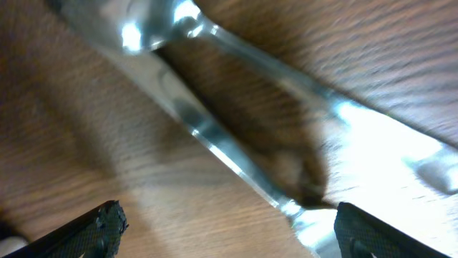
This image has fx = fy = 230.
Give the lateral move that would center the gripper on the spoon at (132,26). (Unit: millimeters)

Maybe 34mm left.

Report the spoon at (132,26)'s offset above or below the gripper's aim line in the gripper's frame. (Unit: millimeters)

It's 70mm up.

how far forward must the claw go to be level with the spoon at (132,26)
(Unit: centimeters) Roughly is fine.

About 2cm, forward only.

